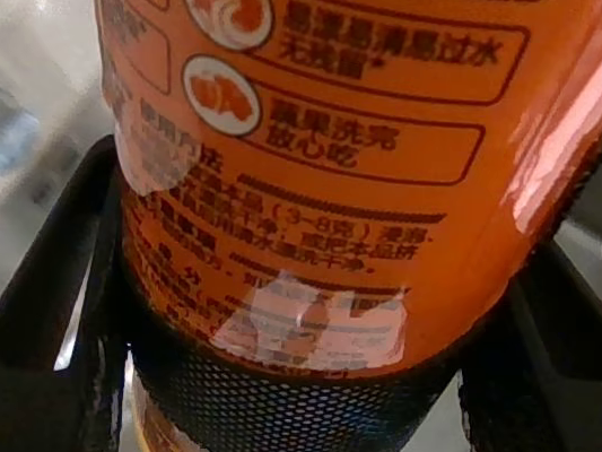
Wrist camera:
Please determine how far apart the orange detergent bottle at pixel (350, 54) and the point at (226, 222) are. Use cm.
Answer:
Approx. 2.0cm.
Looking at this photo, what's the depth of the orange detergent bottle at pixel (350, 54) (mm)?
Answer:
Approx. 50mm.
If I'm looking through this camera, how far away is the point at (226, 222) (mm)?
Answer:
Approx. 63mm.
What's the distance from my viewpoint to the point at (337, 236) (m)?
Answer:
Approx. 0.062m.
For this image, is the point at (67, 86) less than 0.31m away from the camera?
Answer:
No.
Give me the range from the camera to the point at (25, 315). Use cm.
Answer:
Approx. 7.6cm.
